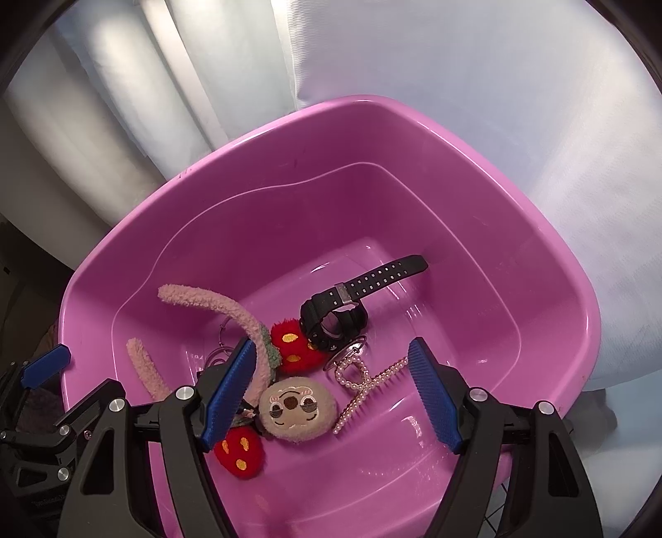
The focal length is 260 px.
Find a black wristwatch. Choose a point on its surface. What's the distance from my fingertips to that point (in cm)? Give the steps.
Where the fingertips would meet: pixel (334, 352), depth ≈ 12.9 cm
Black wristwatch: pixel (350, 322), depth ≈ 25.2 cm
Forward = object depth - fingertip depth = 25.2 - 12.9 = 12.3 cm
Right of the fingertips ≈ 1.7 cm
Down from the fingertips ≈ 0.3 cm
Straight-line distance = √(forward² + right² + down²) = √(12.3² + 1.7² + 0.3²) = 12.4 cm
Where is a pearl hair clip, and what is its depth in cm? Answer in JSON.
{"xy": [368, 383], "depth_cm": 22.5}
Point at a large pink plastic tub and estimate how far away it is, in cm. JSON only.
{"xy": [346, 186], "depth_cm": 23.5}
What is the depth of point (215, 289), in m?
0.261
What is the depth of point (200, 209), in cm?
18.2
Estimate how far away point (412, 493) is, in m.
0.082
